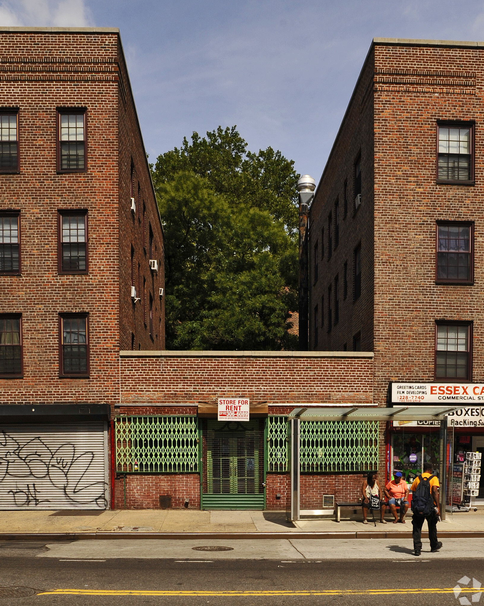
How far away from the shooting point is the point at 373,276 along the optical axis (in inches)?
839

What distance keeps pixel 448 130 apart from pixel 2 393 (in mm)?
16398

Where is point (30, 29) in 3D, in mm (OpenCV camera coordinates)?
(-6655, -8579, 21040)

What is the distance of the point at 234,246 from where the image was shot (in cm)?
4379

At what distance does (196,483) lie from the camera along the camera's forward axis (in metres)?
20.1

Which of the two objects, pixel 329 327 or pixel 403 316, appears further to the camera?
pixel 329 327

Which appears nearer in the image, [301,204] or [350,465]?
[350,465]

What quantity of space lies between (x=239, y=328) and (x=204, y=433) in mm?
19078

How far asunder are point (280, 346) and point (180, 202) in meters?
11.7

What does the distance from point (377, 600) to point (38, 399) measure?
13.5 metres

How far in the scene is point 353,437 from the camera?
20457 mm

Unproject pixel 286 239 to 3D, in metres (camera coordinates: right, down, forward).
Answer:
(3.03, -4.33, 45.56)

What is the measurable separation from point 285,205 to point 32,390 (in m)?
36.7

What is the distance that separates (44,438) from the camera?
20159 millimetres

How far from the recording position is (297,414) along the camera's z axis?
1884cm

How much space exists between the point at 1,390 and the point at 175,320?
24.0 meters

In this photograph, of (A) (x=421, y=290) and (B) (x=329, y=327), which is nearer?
(A) (x=421, y=290)

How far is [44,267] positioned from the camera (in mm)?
20683

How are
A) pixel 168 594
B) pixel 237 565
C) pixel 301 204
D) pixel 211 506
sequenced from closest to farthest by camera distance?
pixel 168 594
pixel 237 565
pixel 211 506
pixel 301 204

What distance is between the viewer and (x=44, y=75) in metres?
21.1

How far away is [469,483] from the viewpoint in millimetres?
19997

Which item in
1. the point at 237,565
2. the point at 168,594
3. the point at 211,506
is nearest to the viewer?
the point at 168,594

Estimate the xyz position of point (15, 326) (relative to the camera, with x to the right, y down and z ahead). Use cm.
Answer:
(-702, 72, 2074)
